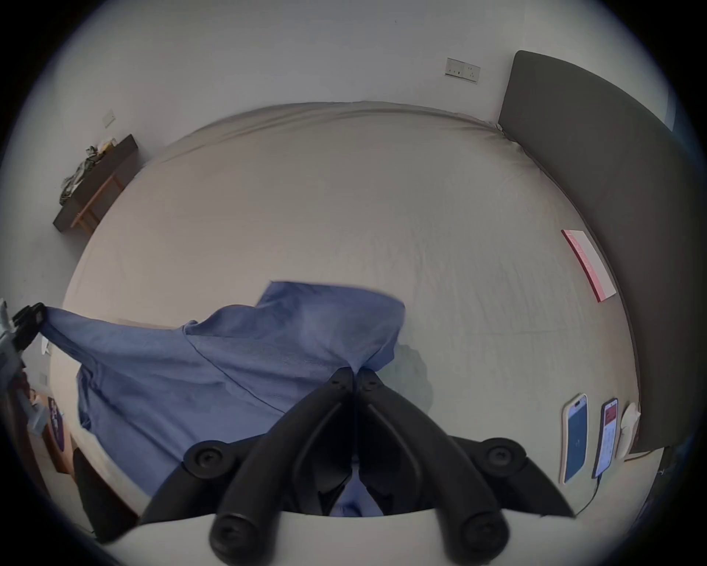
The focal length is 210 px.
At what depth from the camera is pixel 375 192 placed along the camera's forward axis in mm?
378

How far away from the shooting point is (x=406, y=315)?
25.8 cm

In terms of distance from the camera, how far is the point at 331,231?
0.328m

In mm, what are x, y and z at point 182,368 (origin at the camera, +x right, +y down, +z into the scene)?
(-211, 105, 190)

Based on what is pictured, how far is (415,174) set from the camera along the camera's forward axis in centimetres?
41.5

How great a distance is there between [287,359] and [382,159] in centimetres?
46.9

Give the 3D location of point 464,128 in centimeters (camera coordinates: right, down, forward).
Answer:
(46.2, -64.5, 63.3)

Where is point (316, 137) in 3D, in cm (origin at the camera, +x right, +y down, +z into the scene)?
(-10.8, -43.7, 52.4)

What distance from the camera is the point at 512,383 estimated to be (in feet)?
0.676

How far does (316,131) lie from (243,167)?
26.7 centimetres

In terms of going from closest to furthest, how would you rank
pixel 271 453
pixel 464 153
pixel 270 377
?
pixel 271 453
pixel 270 377
pixel 464 153

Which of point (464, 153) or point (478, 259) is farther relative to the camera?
point (464, 153)

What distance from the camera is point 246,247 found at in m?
0.317

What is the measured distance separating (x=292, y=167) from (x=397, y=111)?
0.603 meters

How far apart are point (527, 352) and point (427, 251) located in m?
0.218

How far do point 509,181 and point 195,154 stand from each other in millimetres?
1096

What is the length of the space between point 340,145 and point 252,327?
1.685 feet

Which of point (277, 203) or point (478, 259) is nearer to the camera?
point (478, 259)

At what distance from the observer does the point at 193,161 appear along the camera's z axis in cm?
54.0

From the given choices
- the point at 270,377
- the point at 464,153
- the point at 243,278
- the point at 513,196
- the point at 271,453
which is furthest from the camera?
the point at 464,153

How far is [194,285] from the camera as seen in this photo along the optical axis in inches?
11.17

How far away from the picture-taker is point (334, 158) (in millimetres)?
450

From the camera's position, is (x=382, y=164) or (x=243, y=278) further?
(x=382, y=164)
